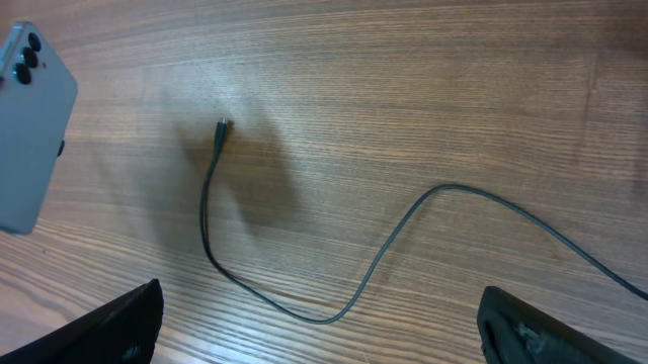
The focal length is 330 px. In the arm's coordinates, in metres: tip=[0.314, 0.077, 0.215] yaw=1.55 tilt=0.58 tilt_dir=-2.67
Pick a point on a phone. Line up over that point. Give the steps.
Phone: at (36, 80)
Spot straight below the gripper: (392, 236)
Error right in the image ≈ -0.245 m
Error up in the image ≈ 0.121 m
Image right, in the arm's axes = (cos(yaw), sin(yaw)) = (cos(1.55), sin(1.55)) = (0.021, 1.000)
Image up, in the arm's axes = (-sin(yaw), cos(yaw)) = (-1.000, 0.021)
Move = error right × image right + error up × image up = -0.245 × (0.021, 1.000) + 0.121 × (-1.000, 0.021) = (-0.126, -0.242) m
Goal = tip + move = (0.314, 0.077) + (-0.126, -0.242) = (0.188, -0.165) m
Length of the move = √((-0.126)² + (-0.242)²) = 0.273 m
Lined up before moving (within 0.02 m)? 0.273 ≥ 0.02, so no
